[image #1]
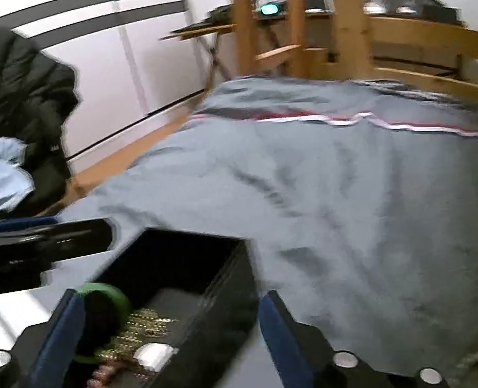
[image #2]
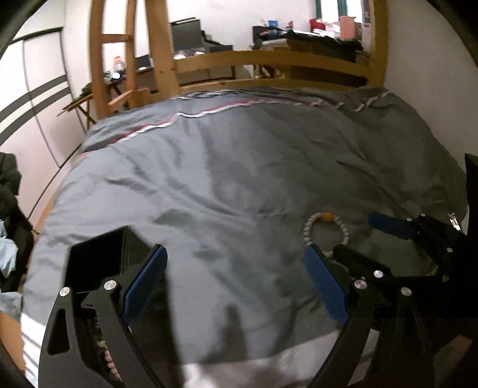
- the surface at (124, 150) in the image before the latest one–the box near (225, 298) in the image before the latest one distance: 82.6 inches.
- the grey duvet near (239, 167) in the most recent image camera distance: 11.7 inches.
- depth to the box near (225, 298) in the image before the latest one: 8.5 inches.
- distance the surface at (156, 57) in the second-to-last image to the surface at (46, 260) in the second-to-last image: 98.1 inches.
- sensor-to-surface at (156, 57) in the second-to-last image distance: 89.6 inches.
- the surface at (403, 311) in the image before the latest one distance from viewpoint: 8.9 inches.
